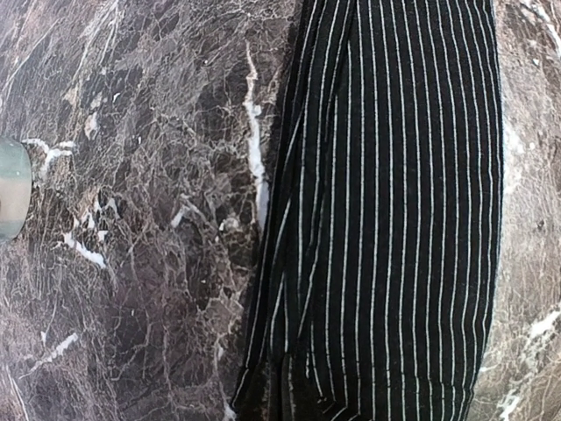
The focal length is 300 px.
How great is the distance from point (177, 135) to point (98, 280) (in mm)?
87

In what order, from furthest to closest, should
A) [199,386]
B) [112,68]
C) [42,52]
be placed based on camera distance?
1. [42,52]
2. [112,68]
3. [199,386]

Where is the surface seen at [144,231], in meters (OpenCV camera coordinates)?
(-0.061, 0.010, 0.133)

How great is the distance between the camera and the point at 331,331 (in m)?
0.111

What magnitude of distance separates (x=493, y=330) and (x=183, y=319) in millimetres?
137

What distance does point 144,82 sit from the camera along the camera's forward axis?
139mm

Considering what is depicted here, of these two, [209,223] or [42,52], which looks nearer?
[209,223]

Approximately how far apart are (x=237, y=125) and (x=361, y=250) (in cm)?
7.2

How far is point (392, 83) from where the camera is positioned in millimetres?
109

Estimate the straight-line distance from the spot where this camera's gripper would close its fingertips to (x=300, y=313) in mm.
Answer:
27

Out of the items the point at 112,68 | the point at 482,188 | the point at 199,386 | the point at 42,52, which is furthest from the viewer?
the point at 42,52

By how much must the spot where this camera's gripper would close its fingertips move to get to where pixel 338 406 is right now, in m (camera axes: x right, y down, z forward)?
(0.026, 0.030, 0.017)

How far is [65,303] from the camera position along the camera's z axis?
145 millimetres

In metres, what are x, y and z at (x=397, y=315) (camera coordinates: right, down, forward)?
(0.048, 0.040, 0.106)

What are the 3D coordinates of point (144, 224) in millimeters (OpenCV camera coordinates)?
(-61, 6, 134)

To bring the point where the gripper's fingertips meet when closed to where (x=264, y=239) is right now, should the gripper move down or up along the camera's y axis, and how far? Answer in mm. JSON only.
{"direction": "up", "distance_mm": 43}

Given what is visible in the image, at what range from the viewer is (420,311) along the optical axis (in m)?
0.104

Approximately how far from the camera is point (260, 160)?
122 millimetres

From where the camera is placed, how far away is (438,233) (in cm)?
10.3

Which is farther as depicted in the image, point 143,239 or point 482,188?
point 143,239

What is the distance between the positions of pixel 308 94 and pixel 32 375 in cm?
26.8

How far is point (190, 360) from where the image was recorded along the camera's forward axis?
125 mm

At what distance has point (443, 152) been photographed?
0.341ft

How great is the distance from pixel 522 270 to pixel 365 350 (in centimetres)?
7.6

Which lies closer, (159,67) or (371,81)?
(371,81)

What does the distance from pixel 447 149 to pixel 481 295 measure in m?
0.060

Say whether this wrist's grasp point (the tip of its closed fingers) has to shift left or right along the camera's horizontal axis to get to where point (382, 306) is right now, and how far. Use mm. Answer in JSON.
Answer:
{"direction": "right", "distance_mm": 40}
